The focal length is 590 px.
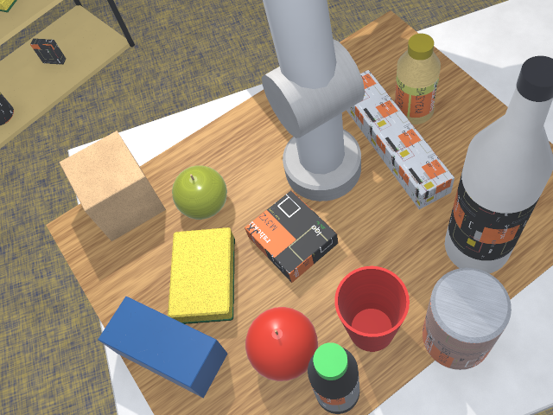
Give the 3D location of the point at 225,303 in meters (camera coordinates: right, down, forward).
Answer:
(-0.056, 0.108, 0.664)

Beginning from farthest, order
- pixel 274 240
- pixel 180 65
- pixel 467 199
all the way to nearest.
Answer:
1. pixel 180 65
2. pixel 274 240
3. pixel 467 199

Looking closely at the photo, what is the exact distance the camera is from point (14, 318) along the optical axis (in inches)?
58.07

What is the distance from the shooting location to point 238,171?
0.782 m

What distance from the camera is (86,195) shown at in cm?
69.5

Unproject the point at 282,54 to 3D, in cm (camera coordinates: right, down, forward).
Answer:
(0.6, -14.5, 56.1)

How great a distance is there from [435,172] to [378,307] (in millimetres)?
177

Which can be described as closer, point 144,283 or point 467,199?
point 467,199

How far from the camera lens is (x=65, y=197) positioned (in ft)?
5.341

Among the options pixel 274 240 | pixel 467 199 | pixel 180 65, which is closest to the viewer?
pixel 467 199

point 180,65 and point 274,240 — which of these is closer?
point 274,240

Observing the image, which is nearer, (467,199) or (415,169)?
(467,199)

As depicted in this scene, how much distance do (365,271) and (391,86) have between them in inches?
12.97

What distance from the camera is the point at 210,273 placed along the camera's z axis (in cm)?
68.5

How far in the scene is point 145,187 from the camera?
0.712m

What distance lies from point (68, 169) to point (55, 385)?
0.841 meters

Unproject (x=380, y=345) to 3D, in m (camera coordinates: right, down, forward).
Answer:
(0.108, 0.143, 0.609)

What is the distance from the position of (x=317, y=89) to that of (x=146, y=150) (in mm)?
321

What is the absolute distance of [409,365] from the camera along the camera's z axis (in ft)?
2.070

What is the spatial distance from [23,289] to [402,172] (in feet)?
3.755

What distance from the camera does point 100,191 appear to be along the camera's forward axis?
69.5 cm

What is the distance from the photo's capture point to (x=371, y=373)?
63.2 cm

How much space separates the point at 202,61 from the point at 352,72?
1.278 meters
